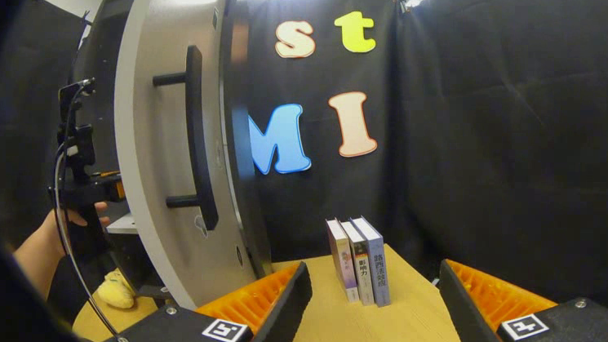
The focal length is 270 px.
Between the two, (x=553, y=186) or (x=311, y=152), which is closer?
(x=553, y=186)

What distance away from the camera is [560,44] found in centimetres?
34.4

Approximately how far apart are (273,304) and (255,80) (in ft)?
3.366

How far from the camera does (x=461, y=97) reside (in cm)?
74.5

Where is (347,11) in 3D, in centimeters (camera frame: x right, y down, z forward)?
(15.7, -85.2, 101.6)

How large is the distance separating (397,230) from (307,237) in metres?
0.382

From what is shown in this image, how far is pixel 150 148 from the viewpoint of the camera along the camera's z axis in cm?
15.4

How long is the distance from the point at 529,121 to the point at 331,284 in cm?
79.7

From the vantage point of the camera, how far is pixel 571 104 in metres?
0.361

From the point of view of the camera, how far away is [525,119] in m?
0.513

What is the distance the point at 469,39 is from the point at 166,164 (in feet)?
3.157

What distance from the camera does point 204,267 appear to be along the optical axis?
0.713 ft

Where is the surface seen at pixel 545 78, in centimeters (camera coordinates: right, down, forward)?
(61.9, -27.2, 42.2)

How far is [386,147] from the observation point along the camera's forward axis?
1.019 meters

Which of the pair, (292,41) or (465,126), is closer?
(465,126)

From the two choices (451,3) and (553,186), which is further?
(451,3)

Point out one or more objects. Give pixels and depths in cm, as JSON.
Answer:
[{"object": "door", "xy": [163, 135], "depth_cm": 18.0}]

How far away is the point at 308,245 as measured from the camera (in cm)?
104.8
